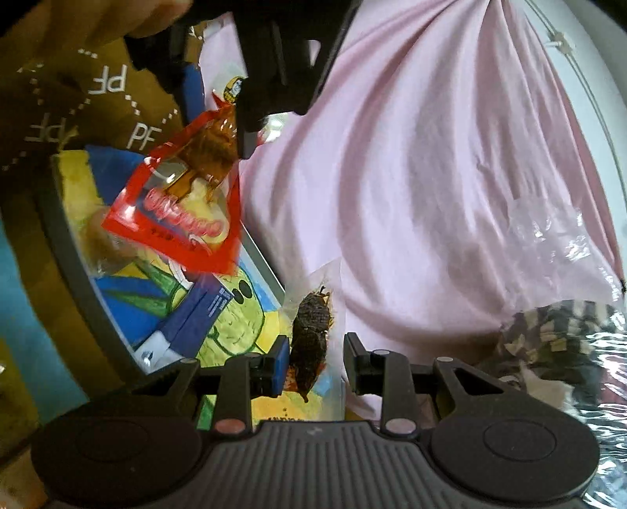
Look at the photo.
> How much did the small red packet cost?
Can't tell from the photo.
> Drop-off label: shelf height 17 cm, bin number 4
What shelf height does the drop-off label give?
The label gives a shelf height of 17 cm.
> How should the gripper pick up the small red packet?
Gently by its edge, without crushing it.
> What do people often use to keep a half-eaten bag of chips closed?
A clip or clothespin.
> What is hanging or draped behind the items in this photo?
A large, wrinkled pink cloth is draped behind them.
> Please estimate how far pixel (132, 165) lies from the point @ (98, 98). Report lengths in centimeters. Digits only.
7.4
